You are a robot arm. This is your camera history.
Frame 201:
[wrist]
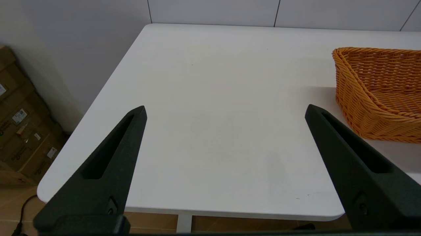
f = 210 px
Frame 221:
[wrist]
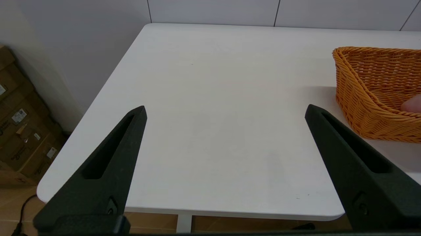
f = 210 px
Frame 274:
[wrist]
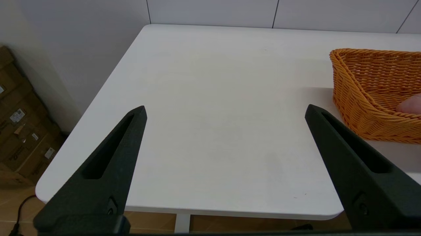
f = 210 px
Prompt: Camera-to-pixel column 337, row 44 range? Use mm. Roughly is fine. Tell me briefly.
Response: Close to 625 mm.

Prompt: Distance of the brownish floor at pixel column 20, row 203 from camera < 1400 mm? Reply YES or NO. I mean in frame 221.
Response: YES

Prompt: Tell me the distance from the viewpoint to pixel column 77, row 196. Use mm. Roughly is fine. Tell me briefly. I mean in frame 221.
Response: It's 67 mm away.

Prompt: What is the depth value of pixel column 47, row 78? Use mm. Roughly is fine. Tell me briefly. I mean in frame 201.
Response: 825 mm, roughly.

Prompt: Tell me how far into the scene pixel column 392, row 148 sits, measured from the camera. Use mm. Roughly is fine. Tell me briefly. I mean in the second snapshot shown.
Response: Roughly 346 mm.

